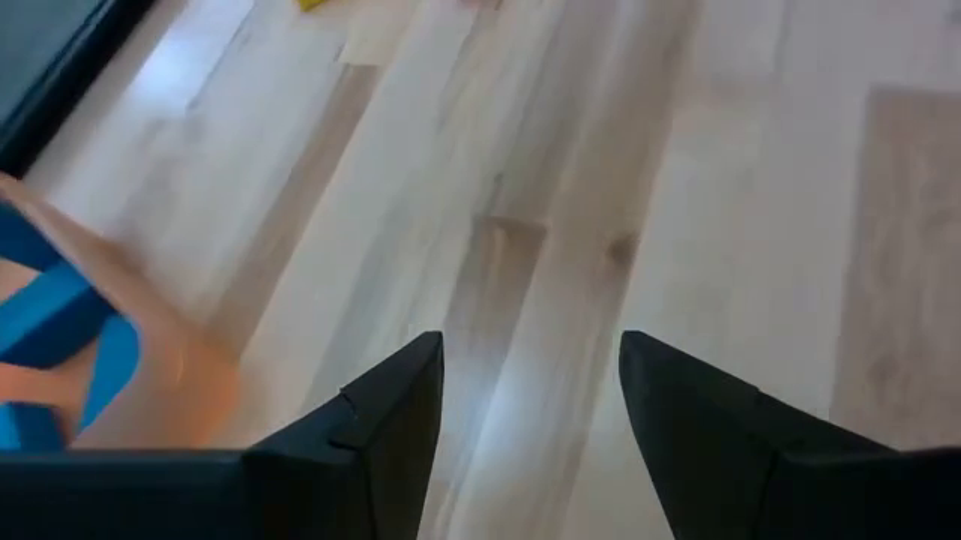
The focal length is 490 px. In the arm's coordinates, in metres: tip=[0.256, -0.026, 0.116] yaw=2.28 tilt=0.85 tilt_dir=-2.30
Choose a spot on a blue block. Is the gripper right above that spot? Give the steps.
Blue block: at (54, 314)
Where the gripper would land: (548, 441)
Error right in the picture ≈ -0.247 m
Error up in the picture ≈ 0.063 m
Picture right, in the arm's axes = (cos(yaw), sin(yaw)) = (cos(2.28), sin(2.28)) = (-0.651, 0.759)
Picture up, in the arm's axes = (-sin(yaw), cos(yaw)) = (-0.759, -0.651)
Move = error right · picture right + error up · picture up = -0.247 · (-0.651, 0.759) + 0.063 · (-0.759, -0.651) = (0.113, -0.228) m
Goal = tip + move = (0.256, -0.026) + (0.113, -0.228) = (0.369, -0.254) m
Length of the move = √(0.113² + (-0.228)²) = 0.254 m
Lined up (within 0.02 m)? 0.254 ≥ 0.02, so no
